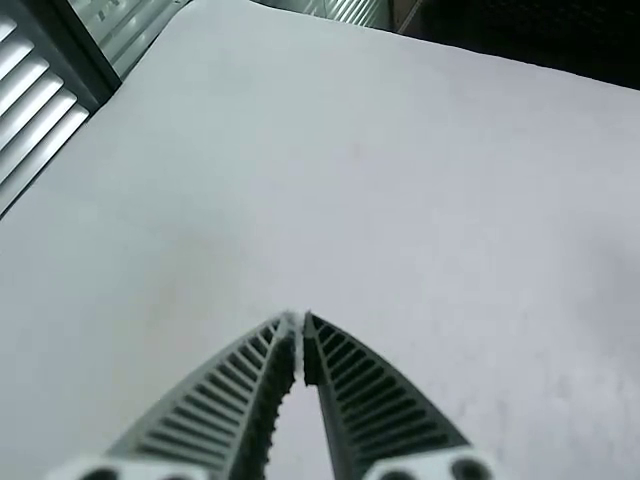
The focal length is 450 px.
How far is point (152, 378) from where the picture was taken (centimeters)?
33.3 cm from the camera.
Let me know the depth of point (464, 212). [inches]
I'd say 14.3 in.
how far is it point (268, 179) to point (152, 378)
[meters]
Around 0.183 m, point to point.
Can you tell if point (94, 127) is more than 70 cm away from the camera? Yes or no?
no
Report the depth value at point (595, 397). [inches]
Close to 11.8 in.
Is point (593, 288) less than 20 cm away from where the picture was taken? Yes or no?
no
